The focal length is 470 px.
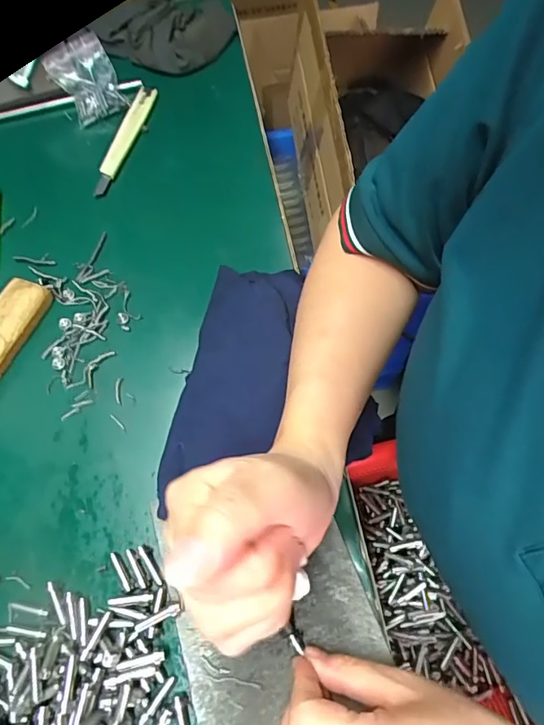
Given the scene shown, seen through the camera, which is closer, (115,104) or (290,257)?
(290,257)

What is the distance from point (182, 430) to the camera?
1.023ft

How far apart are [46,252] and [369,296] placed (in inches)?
11.24

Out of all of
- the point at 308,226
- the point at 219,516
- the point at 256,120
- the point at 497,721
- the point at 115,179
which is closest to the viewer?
the point at 219,516

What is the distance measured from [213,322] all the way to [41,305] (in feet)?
0.474

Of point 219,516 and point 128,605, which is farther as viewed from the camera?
point 128,605

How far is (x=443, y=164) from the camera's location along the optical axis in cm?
23.2

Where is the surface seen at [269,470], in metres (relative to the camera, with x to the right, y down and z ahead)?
(-0.001, 0.044, 0.189)

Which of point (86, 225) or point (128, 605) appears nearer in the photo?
point (128, 605)

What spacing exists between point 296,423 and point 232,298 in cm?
13.3

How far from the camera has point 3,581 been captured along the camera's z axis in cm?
29.3

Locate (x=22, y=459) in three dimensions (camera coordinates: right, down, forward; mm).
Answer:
(-176, 68, 329)

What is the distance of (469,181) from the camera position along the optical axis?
0.223 m

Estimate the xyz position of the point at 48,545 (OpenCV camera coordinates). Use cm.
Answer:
(-14.5, 11.8, 30.2)

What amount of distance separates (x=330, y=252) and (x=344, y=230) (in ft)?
0.060

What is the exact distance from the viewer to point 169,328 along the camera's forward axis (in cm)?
37.3

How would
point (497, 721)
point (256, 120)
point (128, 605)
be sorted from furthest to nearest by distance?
point (256, 120) > point (128, 605) > point (497, 721)

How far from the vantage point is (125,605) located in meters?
0.278

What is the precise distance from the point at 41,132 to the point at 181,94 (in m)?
0.153

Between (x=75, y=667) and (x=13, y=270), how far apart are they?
0.996 ft

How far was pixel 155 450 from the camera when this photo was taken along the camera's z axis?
0.327 meters

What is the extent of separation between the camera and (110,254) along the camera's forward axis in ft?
1.324

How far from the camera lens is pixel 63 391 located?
34.7 cm
